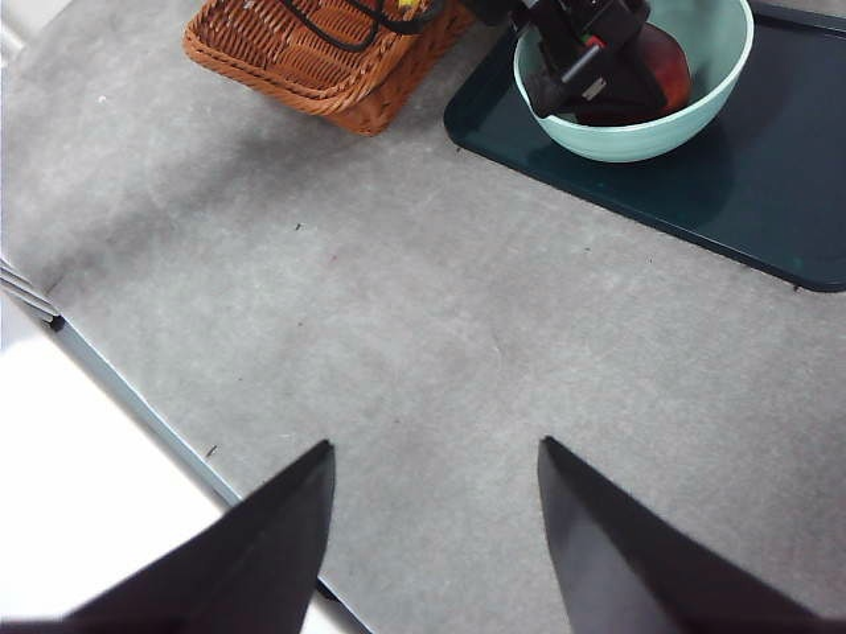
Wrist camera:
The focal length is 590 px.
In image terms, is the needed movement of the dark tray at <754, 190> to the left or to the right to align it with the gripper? Left.
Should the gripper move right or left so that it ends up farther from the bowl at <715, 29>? Left.
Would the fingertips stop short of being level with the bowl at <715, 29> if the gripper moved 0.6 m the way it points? No.
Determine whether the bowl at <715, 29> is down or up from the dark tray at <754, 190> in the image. Up.
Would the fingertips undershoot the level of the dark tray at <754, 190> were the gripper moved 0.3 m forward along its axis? No.
